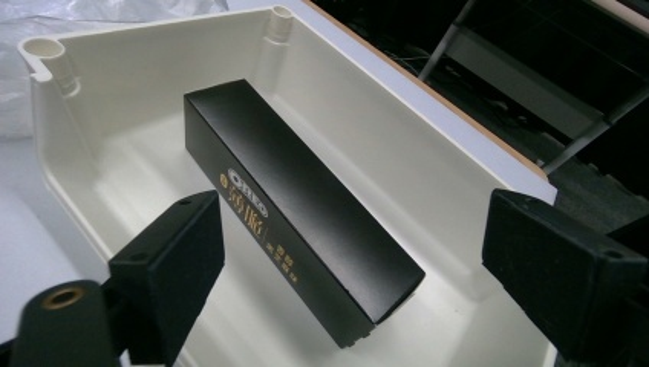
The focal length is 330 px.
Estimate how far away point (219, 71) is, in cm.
28.1
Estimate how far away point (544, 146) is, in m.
2.037
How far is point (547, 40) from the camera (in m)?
1.636
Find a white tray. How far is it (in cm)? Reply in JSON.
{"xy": [114, 77], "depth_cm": 21.4}
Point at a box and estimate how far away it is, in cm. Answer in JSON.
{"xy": [352, 274], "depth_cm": 17.8}
